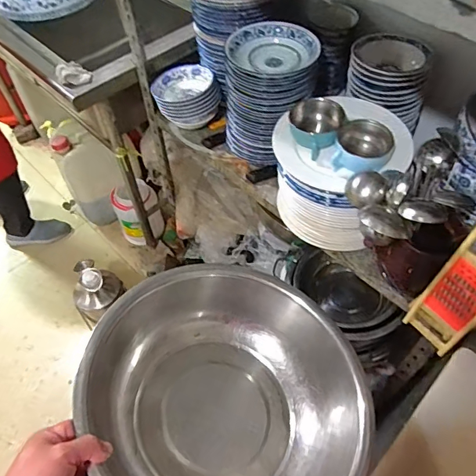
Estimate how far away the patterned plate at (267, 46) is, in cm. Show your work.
Endpoints: (224, 48), (321, 48)
Physical size ≈ 21.1 cm
Apparent size = 321 - 224 = 97 px
Focal length ≈ 420 px
Depth = focal length × physical size / apparent size = 420 × 21.1 / 97 = 91.4 cm
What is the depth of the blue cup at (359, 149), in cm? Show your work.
Endpoints: (335, 145), (395, 145)
Physical size ≈ 11.3 cm
Apparent size = 395 - 335 = 60 px
Depth = focal length × physical size / apparent size = 420 × 11.3 / 60 = 79.1 cm
